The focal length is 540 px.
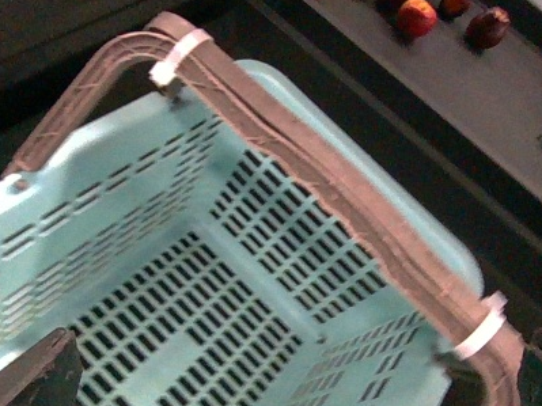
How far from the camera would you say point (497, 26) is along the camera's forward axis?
1198 mm

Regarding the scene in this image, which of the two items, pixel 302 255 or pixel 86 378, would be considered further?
pixel 302 255

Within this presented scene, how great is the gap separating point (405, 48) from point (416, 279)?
921 millimetres

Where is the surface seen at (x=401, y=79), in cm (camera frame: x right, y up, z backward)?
(20.1, 19.0, -85.6)

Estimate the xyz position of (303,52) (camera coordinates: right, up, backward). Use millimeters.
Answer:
(46, 216, -793)

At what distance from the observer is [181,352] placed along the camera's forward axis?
0.500 metres

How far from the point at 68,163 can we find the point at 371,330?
12.61 inches

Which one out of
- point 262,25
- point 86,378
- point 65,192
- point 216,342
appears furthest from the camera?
point 262,25

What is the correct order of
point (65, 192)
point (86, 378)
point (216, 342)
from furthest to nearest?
1. point (216, 342)
2. point (86, 378)
3. point (65, 192)

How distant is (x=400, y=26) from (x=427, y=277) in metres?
0.952

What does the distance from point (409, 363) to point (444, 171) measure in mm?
441

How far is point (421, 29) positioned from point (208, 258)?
0.751m

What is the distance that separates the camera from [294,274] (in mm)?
558

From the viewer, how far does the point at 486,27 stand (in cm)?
120.8

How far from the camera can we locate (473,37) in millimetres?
1233

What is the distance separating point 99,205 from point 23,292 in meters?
0.085

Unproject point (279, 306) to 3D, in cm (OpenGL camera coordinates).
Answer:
(0.8, -11.0, -57.4)

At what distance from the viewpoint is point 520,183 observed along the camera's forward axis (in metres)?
0.834

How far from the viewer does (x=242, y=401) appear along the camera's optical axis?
505mm

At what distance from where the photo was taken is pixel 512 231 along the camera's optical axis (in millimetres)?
776

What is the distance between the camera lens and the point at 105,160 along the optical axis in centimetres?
36.7

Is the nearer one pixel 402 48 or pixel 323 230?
pixel 323 230
